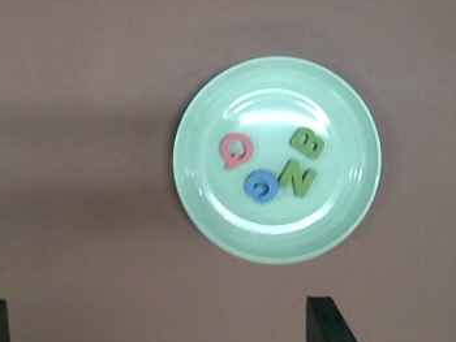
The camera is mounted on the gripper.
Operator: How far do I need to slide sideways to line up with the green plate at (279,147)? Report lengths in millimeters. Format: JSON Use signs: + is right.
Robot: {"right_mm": 101}
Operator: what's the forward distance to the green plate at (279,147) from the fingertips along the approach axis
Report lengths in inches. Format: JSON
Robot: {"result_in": 13.2}
